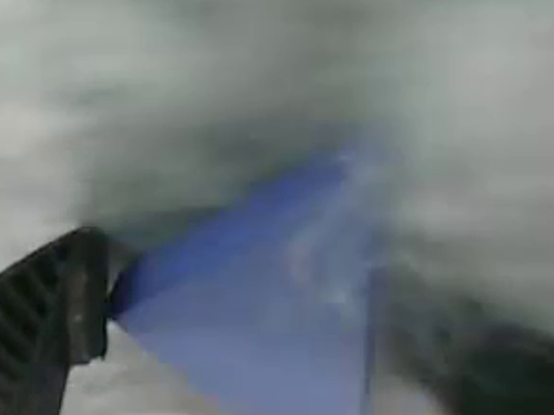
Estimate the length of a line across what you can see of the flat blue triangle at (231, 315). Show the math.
Real size ~ 3.4 cm
Edge pixels: (112, 310), (371, 322)
Apparent size = sqrt((371 - 112)**2 + (322 - 310)**2) = 259 px
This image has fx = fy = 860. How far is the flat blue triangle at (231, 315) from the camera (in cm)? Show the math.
Depth = focal length * real size / apparent size = 860 * 3.4 / 259 = 11.3 cm
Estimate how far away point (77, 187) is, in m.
0.107
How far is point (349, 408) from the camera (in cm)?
12.0
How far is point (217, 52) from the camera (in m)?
0.089
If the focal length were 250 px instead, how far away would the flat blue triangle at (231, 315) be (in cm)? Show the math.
Depth = focal length * real size / apparent size = 250 * 3.4 / 259 = 3.3 cm
